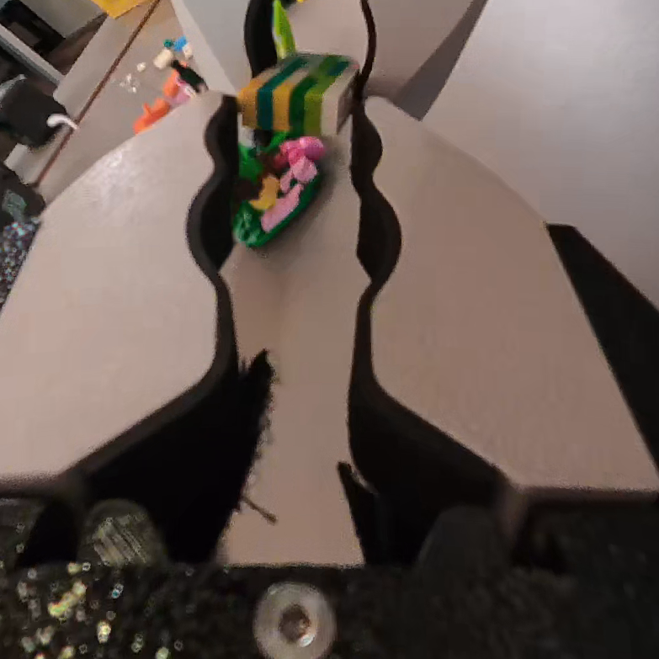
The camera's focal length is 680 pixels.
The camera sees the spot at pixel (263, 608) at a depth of 5.8cm.
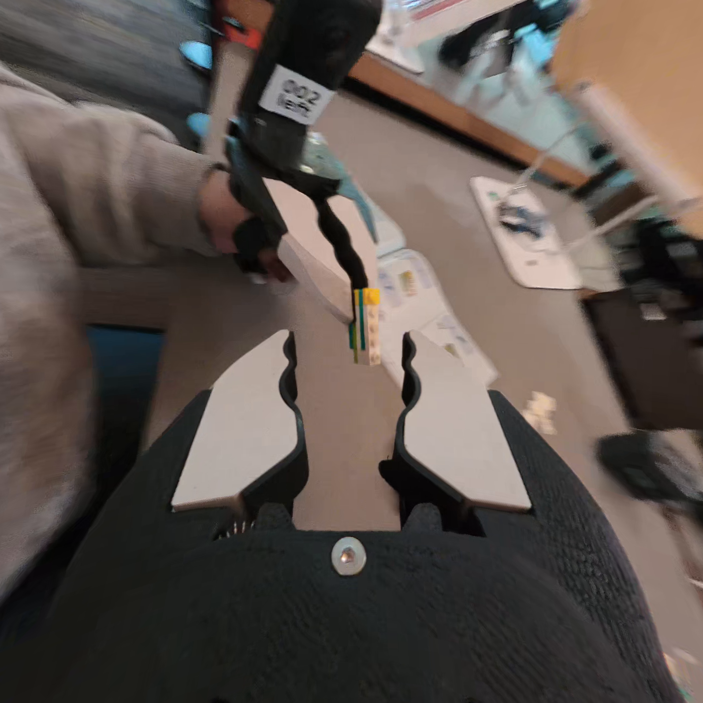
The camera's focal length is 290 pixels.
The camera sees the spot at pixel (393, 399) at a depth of 28.1cm.
